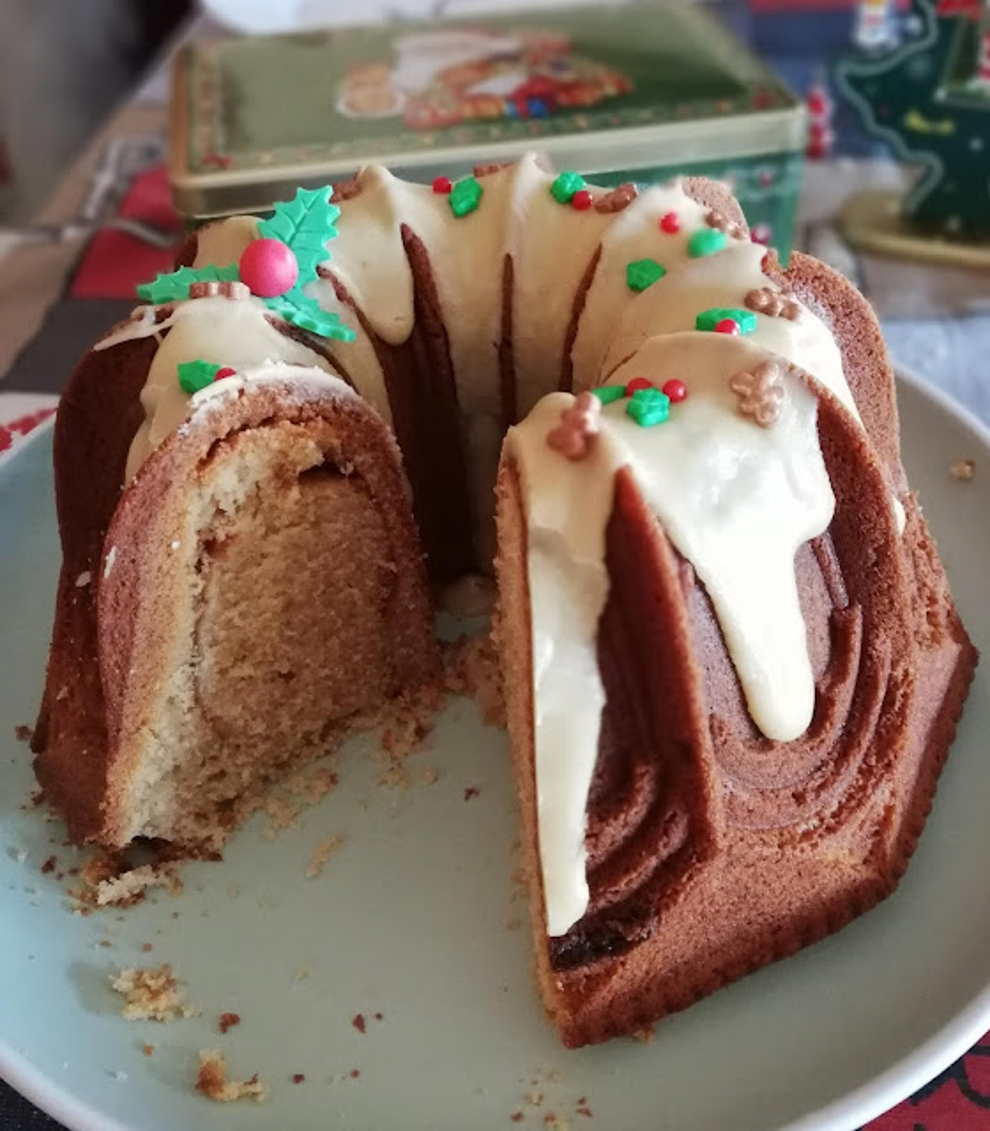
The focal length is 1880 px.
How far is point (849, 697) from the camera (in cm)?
44.9
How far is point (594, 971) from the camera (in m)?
0.427
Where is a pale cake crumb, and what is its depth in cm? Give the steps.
Location: (151, 995)
Edge pixels: (110, 981), (198, 1011)
Size in the image = sqrt((198 - 110)^2 + (1011 - 981)^2) = 93 px
Physical size ≈ 2.2 cm
Distance = focal length * physical size / size in the image = 1880 * 2.2 / 93 = 44.5 cm
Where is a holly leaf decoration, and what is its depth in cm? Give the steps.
Location: (182, 281)
Edge pixels: (138, 296), (237, 269)
Size in the image = sqrt((237 - 138)^2 + (296 - 269)^2) = 103 px
Physical size ≈ 2.6 cm
Distance = focal length * physical size / size in the image = 1880 * 2.6 / 103 = 47.5 cm
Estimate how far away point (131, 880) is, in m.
0.473
